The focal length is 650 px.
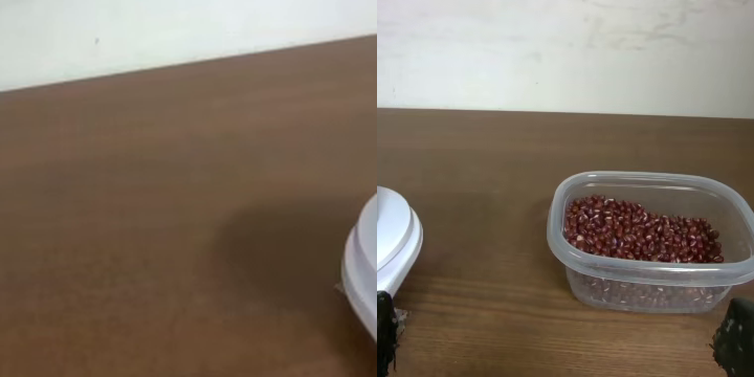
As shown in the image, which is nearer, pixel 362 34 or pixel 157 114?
pixel 157 114

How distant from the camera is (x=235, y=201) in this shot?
0.436 meters

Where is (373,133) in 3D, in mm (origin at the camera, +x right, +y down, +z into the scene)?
(131, -39, 520)

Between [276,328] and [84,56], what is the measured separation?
1.172ft

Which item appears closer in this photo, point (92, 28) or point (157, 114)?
point (157, 114)

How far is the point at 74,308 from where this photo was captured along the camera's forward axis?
0.341 metres

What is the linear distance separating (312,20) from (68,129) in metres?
0.280

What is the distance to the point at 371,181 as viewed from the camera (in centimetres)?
46.1

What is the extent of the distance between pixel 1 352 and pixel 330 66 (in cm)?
43.1

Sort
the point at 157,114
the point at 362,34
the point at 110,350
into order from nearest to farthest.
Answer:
the point at 110,350 → the point at 157,114 → the point at 362,34

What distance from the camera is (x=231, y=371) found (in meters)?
0.310

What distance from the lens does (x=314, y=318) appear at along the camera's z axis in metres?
0.345

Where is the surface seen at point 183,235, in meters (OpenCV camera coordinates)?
(-0.005, 0.029, 0.403)

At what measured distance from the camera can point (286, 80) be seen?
0.606m

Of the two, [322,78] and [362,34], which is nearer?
[322,78]

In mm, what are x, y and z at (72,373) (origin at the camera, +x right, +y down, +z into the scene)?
(-55, 89, 301)

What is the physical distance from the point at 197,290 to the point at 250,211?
0.087 meters

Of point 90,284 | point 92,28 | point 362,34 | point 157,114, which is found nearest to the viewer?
point 90,284

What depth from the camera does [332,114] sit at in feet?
1.792

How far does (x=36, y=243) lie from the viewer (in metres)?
0.390

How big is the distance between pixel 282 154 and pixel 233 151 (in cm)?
3.4

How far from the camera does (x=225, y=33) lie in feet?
2.105

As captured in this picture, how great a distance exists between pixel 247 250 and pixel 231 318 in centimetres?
6.0
